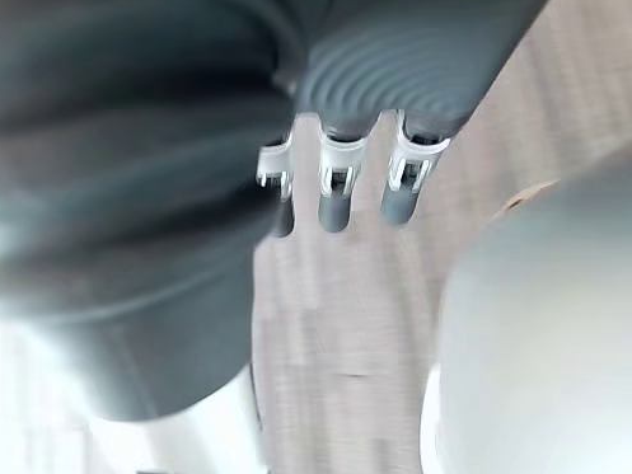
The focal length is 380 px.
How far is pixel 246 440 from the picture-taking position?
72 mm

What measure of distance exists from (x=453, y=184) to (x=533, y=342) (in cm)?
51.8

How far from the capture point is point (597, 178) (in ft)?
0.415

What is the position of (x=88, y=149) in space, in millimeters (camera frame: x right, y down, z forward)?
(-27, -11, 47)

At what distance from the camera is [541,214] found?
13.0 centimetres

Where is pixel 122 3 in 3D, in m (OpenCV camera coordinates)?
(-0.021, -0.025, 0.043)

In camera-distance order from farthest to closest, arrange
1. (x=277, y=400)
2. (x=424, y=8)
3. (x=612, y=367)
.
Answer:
(x=277, y=400) → (x=612, y=367) → (x=424, y=8)

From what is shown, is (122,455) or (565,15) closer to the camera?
(122,455)

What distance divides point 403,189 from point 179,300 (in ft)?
0.444

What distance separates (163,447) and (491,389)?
0.345 feet

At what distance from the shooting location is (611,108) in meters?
0.527

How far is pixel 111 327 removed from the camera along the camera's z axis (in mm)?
54

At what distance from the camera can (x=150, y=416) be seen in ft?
0.196

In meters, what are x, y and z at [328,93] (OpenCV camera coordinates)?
(0.003, -0.029, 0.081)

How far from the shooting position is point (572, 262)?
0.413ft

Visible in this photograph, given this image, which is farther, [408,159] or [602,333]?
[408,159]

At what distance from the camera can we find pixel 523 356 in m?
0.121

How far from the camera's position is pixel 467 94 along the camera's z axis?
91 millimetres

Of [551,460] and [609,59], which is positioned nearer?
[551,460]

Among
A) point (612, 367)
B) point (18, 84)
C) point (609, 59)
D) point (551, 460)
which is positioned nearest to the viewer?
point (18, 84)

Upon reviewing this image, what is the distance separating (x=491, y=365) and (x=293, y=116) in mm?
106
